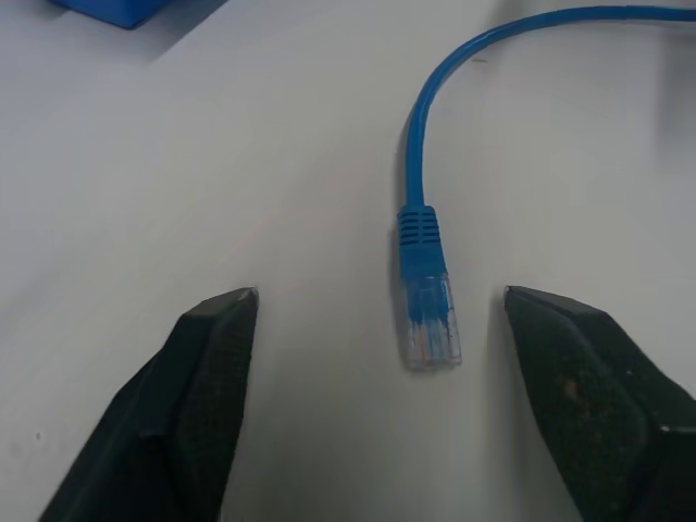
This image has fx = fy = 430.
Please compute the straight-line distance between the surface at (313, 233) and the surface at (554, 19). Roughly is fine. Answer: 14 cm
Checking: how far is the surface at (323, 276) from my camera right now? Roughly is fine. Answer: 11 cm
Need depth of the surface at (313, 233) from the camera. Roughly is fine. Answer: 11 cm
Is the surface at (404, 451) out past 4.1 cm from the camera? (yes/no) Answer: yes
What's the depth of the surface at (556, 432) in this frame? Roughly is fine. Answer: 8 cm
Check which of the surface at (373, 370) and the surface at (554, 19) is farther from the camera. Answer: the surface at (554, 19)
Depth reading at the surface at (653, 144)? Roughly is fine. Answer: 14 cm
From the surface at (556, 432), how far is the surface at (404, 451)? Roughly is fine. Answer: 3 cm
